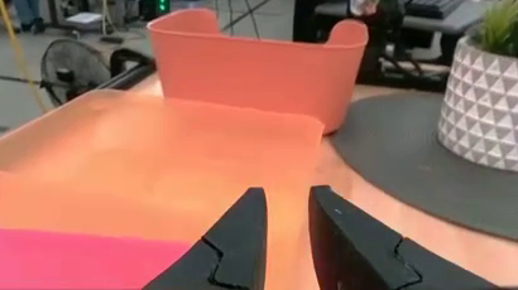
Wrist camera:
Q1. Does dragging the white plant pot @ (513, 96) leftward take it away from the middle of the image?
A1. no

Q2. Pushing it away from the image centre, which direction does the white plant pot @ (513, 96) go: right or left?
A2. right

